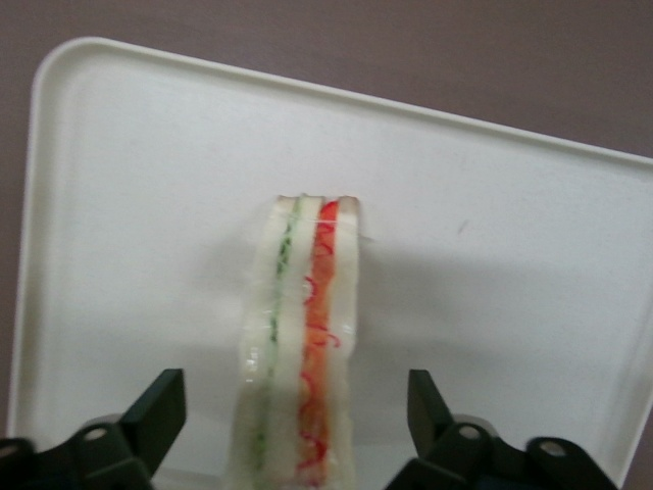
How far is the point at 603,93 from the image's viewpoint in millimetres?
220

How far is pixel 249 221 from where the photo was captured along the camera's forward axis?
0.750 ft

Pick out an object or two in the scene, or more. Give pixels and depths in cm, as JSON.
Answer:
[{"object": "sandwich", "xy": [306, 307], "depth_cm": 17.6}, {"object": "tray", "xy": [134, 204], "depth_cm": 22.6}]

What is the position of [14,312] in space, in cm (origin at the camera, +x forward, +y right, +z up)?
(23.7, -18.9, -3.8)

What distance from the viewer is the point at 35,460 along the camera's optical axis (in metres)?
0.102

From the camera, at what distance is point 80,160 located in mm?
221

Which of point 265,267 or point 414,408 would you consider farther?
point 265,267

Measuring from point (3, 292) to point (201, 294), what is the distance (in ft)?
0.386

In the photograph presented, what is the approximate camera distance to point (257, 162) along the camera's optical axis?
223mm

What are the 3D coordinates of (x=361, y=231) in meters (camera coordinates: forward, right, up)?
(0.230, 0.019, 0.011)

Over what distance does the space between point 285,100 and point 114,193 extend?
0.110 meters

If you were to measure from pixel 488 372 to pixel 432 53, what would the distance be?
19.1cm

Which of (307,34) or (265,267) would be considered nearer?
(265,267)

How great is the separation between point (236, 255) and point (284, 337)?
7.8 cm

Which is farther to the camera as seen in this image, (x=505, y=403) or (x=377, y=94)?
(x=505, y=403)

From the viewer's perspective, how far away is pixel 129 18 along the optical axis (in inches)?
8.31

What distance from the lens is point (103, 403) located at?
244mm

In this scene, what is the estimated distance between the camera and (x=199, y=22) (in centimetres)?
21.2
